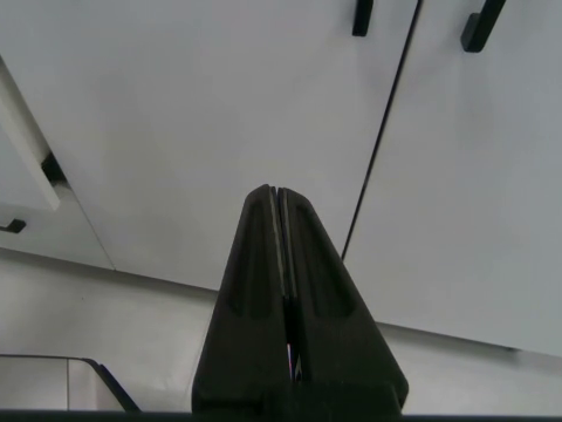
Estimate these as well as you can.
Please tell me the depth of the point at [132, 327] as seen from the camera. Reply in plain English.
Along the camera's viewing axis, the point at [132, 327] is 28.7 inches out.
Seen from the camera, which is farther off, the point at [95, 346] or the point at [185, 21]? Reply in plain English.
Of the pair the point at [95, 346] and the point at [185, 21], the one farther out is the point at [95, 346].
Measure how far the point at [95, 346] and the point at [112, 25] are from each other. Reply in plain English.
As the crow flies, the point at [95, 346] to the point at [112, 25] is 23.5 inches.
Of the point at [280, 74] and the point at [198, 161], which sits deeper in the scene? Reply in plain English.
Comparing how far the point at [280, 74] and the point at [198, 161] are from the camera, the farther is the point at [198, 161].
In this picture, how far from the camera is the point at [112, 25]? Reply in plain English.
From where the picture was taken, the point at [112, 25] is about 13.2 inches away.
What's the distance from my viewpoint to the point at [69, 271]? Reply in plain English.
Looking through the camera, the point at [69, 271] is about 31.2 inches away.
